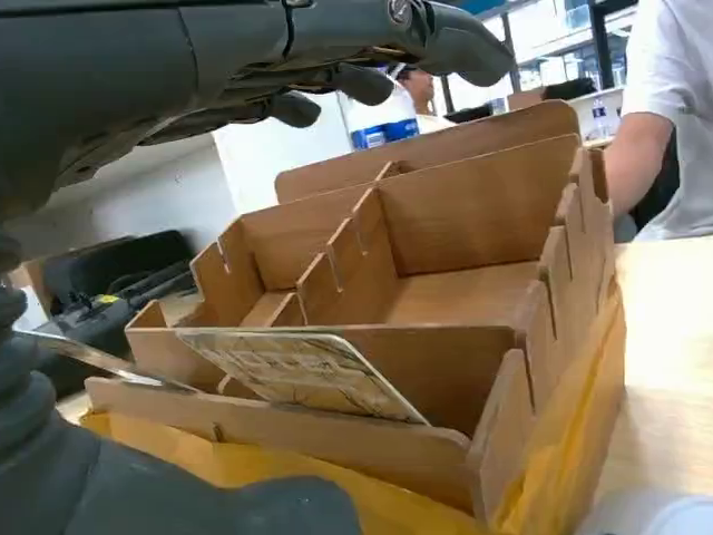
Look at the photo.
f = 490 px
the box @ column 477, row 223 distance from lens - 22.2 cm
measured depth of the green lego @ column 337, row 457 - green lego not visible
